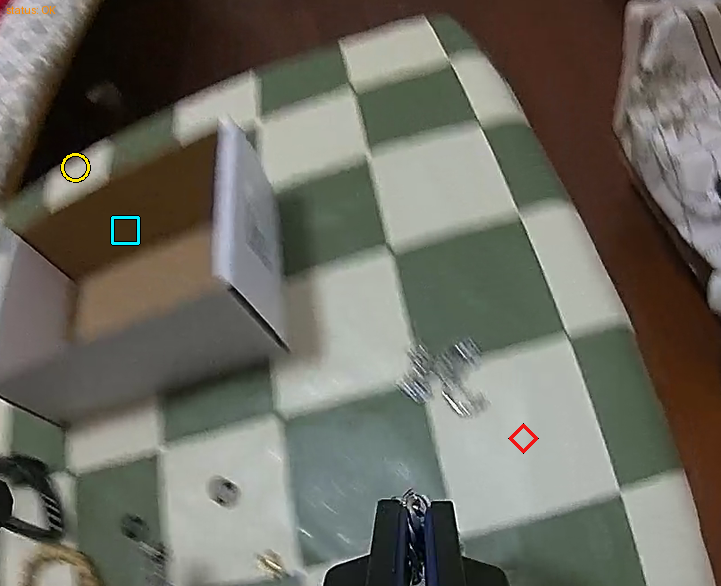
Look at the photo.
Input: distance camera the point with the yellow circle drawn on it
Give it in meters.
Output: 0.475 meters
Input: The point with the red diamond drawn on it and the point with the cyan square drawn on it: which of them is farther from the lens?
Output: the point with the cyan square drawn on it
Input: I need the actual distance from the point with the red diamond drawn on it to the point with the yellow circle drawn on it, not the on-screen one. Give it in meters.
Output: 0.466 meters
